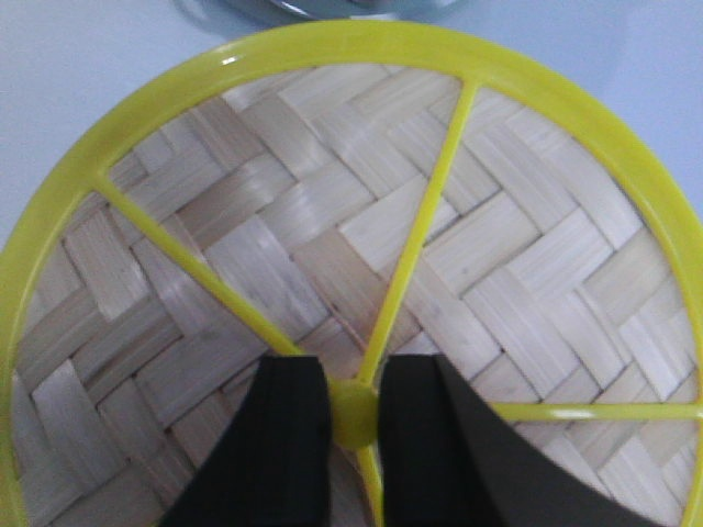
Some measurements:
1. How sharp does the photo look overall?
The photo looks somewhat soft and blurry, with the dark gripper fingers especially out of focus.
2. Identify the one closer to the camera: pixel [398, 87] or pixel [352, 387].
Pixel [352, 387].
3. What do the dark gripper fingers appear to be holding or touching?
They appear to be closed around a small rounded yellow knob.
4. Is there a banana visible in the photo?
No, there isn't.
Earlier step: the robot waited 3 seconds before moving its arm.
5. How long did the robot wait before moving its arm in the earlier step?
The robot waited 3 seconds.
